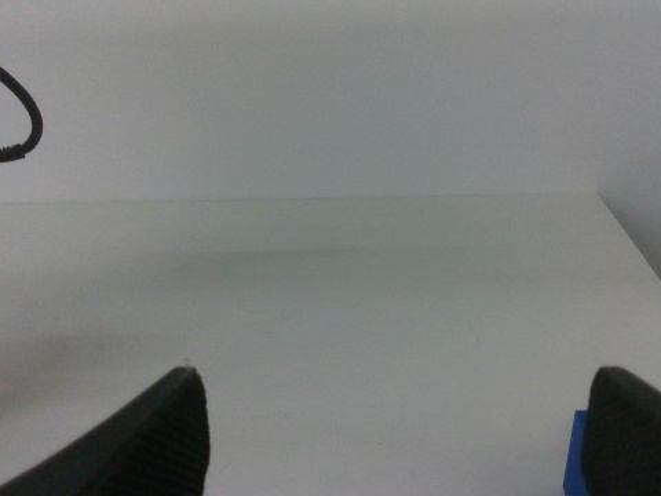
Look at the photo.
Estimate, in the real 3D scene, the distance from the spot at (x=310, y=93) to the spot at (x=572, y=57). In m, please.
0.248 m
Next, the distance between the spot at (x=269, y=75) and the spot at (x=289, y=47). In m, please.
0.033 m
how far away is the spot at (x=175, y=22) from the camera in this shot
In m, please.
0.582 m
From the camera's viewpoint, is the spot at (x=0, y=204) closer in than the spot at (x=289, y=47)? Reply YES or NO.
NO
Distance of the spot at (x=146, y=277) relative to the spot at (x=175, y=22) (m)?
0.238 m
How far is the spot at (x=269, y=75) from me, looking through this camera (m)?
0.599 m
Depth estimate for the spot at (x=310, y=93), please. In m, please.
0.605 m
